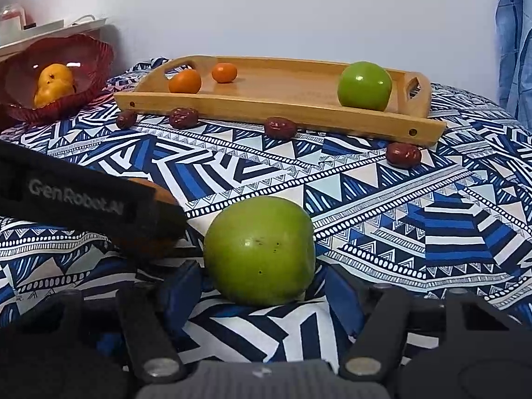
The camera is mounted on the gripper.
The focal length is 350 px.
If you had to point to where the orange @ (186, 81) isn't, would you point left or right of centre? Right.
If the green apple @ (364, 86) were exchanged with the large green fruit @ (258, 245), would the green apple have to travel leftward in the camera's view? Yes.
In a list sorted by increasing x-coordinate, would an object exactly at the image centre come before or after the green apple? Before.
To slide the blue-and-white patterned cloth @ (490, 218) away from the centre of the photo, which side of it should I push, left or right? Left.
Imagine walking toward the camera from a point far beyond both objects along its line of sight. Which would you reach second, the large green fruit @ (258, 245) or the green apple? The large green fruit.
